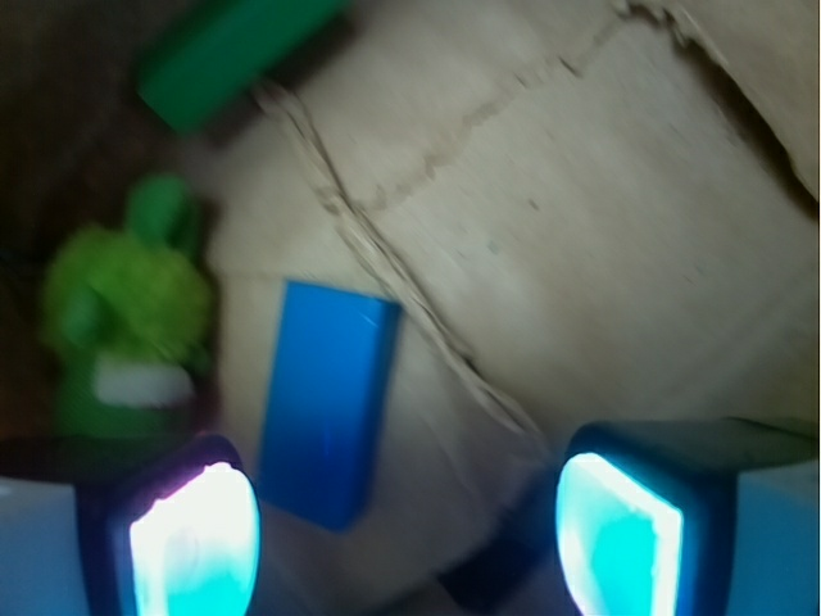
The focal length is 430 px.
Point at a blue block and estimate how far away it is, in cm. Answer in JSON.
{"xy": [338, 334], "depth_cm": 11.5}
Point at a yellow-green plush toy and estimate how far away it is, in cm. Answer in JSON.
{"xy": [126, 295], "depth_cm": 10.8}
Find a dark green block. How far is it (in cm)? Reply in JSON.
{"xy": [218, 50], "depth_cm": 11.0}
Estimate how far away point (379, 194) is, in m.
0.130
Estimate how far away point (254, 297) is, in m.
0.136
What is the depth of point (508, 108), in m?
0.124
